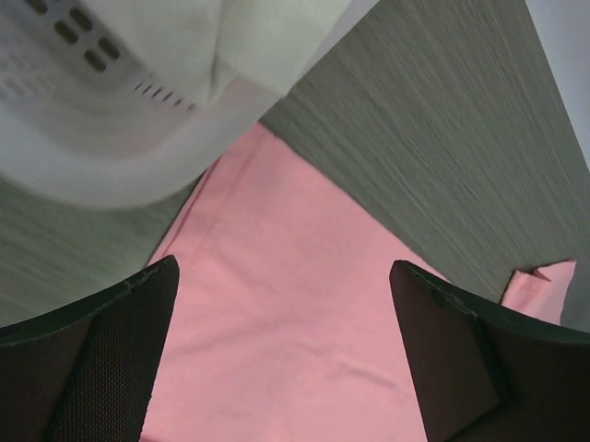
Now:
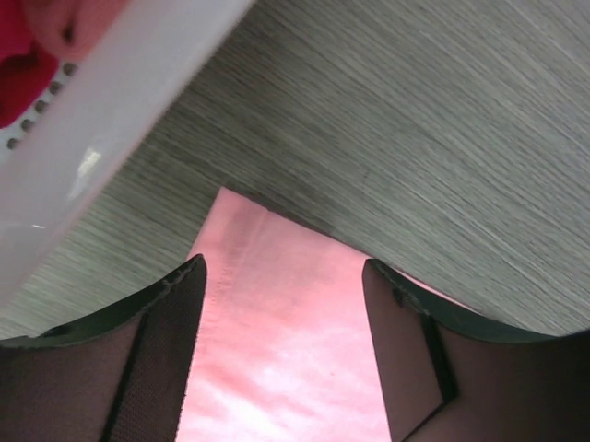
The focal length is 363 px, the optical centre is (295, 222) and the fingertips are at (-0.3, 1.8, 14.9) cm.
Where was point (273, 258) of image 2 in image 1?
[271, 171]
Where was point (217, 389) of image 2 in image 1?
[219, 270]
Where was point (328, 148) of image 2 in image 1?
[315, 97]
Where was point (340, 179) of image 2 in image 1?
[319, 120]
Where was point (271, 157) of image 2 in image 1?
[282, 100]
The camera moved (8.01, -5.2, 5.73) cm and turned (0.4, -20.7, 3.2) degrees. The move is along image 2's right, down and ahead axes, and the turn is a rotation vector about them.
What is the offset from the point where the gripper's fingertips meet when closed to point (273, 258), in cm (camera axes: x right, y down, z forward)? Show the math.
In image 1: (271, 171)
Lens distortion: small
With the camera's turn undone = (271, 171) rotated by (-0.4, 20.7, -3.2) degrees = (402, 169)
Shift in x = 402 - 273 = 129 px
Pixels from centre = 402 - 295 = 107 px
Depth = (focal length * move right - pixels from centre * move ahead) / shift = (363 * 8.01 - 107 * 5.73) / 129 = (2907.63 - 613.11) / 129 = 2294.52 / 129 = 17.8 cm
Right of the camera = (x - centre x) * depth / focal length = (273 - 295) * 17.8 / 363 = -1.1 cm
Down from the camera = (y - centre y) * depth / focal length = (258 - 222) * 17.8 / 363 = 1.8 cm
From the fingertips = (right, down, depth) - fingertips = (-1.1, 1.8, 17.8) - (-0.3, 1.8, 14.9) = (-0.8, 0.0, 2.9) cm
Is that point where the fingertips would close? no
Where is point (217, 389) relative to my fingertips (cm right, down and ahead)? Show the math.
In image 1: (219, 270)
Lens distortion: small
With the camera's turn undone = (219, 270) rotated by (-0.4, 20.7, -3.2) degrees = (354, 273)
Shift in x = 354 - 217 = 137 px
Pixels from centre = 354 - 295 = 59 px
Depth = (focal length * move right - pixels from centre * move ahead) / shift = (363 * 8.01 - 59 * 5.73) / 137 = (2907.63 - 338.07) / 137 = 2569.56 / 137 = 18.8 cm
Right of the camera = (x - centre x) * depth / focal length = (217 - 295) * 18.8 / 363 = -4.0 cm
Down from the camera = (y - centre y) * depth / focal length = (389 - 222) * 18.8 / 363 = 8.6 cm
From the fingertips = (right, down, depth) - fingertips = (-4.0, 8.6, 18.8) - (-0.3, 1.8, 14.9) = (-3.7, 6.8, 3.9) cm
Is that point where the fingertips would close? no
